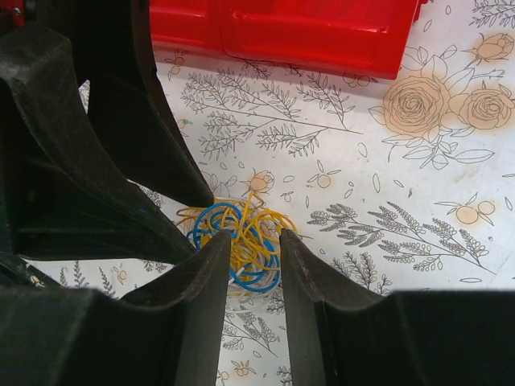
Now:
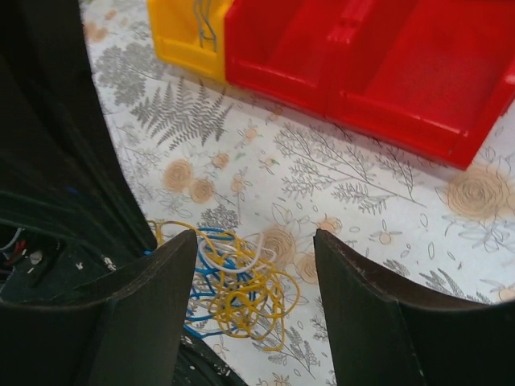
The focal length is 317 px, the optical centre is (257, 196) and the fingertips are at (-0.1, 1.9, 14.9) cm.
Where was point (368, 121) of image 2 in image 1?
[274, 44]
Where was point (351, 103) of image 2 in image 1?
[249, 26]
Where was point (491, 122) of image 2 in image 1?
[412, 8]
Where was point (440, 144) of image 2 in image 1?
[361, 53]
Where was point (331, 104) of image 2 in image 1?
[228, 34]
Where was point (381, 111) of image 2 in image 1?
[286, 27]
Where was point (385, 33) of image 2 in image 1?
out of view
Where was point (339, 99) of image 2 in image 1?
[235, 24]
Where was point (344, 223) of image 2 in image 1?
[275, 175]
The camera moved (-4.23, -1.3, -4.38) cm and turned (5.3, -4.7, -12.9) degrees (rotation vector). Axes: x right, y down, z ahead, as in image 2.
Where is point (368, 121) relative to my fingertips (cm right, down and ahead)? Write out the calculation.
Same point in image 1: (274, 44)
Lens distortion: small
Corrected for the turn = (274, 44) rotated by (-5.3, 4.7, 12.9) degrees = (328, 87)
Parallax in x = 328 - 368 = -40 px
Pixels from centre = 328 - 257 = 71 px
Depth = (focal length * move right - pixels from centre * move ahead) / parallax = (317 * (-4.23) - 71 * (-4.38)) / (-40) = (-1340.91 - (-310.98)) / (-40) = -1029.93 / (-40) = 25.7 cm
Right of the camera = (x - centre x) * depth / focal length = (368 - 257) * 25.7 / 317 = 9.0 cm
Down from the camera = (y - centre y) * depth / focal length = (121 - 196) * 25.7 / 317 = -6.1 cm
From the fingertips = (right, down, depth) - fingertips = (9.0, -6.1, 25.7) - (-0.1, 1.9, 14.9) = (9.1, -8.0, 10.8) cm
Would closing now pinch that exact spot? no
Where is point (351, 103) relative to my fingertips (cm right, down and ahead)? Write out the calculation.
Same point in image 1: (249, 26)
Lens distortion: small
Corrected for the turn = (249, 26) rotated by (-5.3, 4.7, 12.9) degrees = (308, 66)
Parallax in x = 308 - 351 = -43 px
Pixels from centre = 308 - 257 = 51 px
Depth = (focal length * move right - pixels from centre * move ahead) / parallax = (317 * (-4.23) - 51 * (-4.38)) / (-43) = (-1340.91 - (-223.38)) / (-43) = -1117.53 / (-43) = 26.0 cm
Right of the camera = (x - centre x) * depth / focal length = (351 - 257) * 26.0 / 317 = 7.7 cm
Down from the camera = (y - centre y) * depth / focal length = (103 - 196) * 26.0 / 317 = -7.6 cm
From the fingertips = (right, down, depth) - fingertips = (7.7, -7.6, 26.0) - (-0.1, 1.9, 14.9) = (7.8, -9.5, 11.1) cm
Would closing now pinch that exact spot? no
